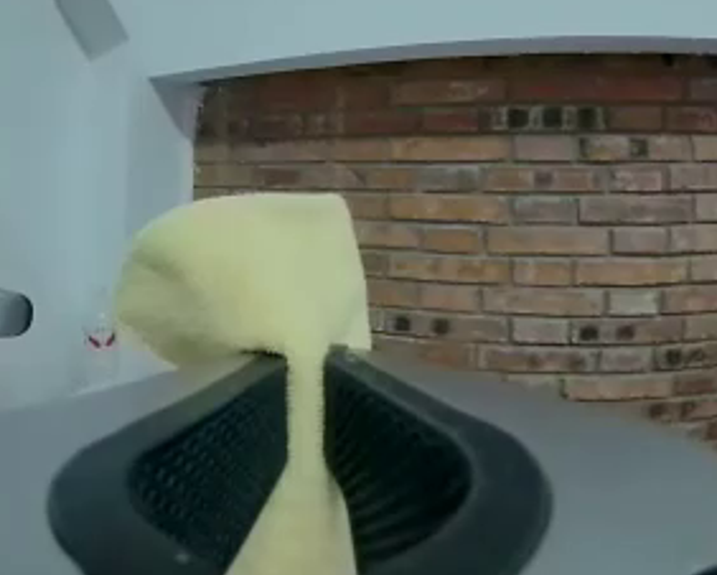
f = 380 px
Tell me if the spot at pixel [148, 164] is farther away than the spot at pixel [428, 24]. (Y/N)
Answer: Y
I need the actual distance from the spot at pixel [418, 153] to the spot at pixel [174, 242], not the on-screen one. Reply in plain English.
Answer: The estimated distance from the spot at pixel [174, 242] to the spot at pixel [418, 153] is 68.6 centimetres.
Does the spot at pixel [418, 153] fall at a range of less than 120 centimetres from the camera? (Y/N)
Answer: Y
Work out how far the spot at pixel [174, 242] is from the camera's viewpoint. Reply in plain English.
Answer: From the viewpoint of this photo, the spot at pixel [174, 242] is 11.0 centimetres away.
